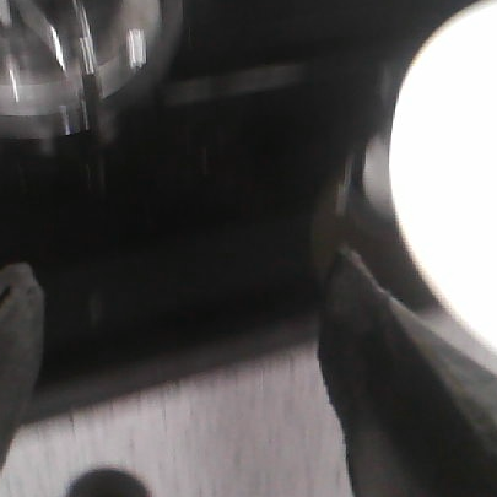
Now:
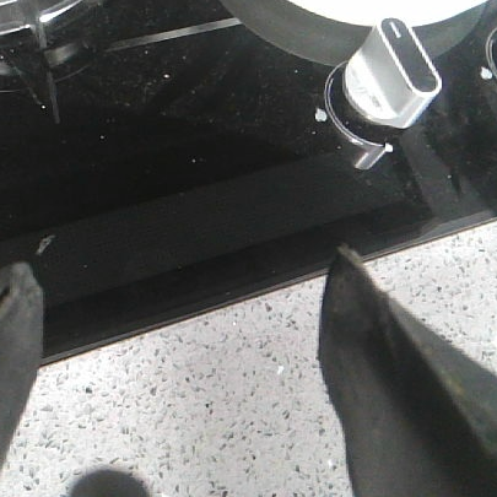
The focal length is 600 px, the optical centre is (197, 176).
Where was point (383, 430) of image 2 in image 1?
on the gripper
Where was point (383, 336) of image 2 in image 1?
on the gripper
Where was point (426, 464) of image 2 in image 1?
on the gripper
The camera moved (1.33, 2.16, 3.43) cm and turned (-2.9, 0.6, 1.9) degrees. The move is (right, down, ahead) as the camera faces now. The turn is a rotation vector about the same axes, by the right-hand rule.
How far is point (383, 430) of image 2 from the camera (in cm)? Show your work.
Same point in image 1: it moves with the camera, so can't triangulate
Depth ≈ 9.0 cm
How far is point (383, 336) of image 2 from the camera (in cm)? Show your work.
Same point in image 1: it moves with the camera, so can't triangulate
Depth ≈ 9.2 cm
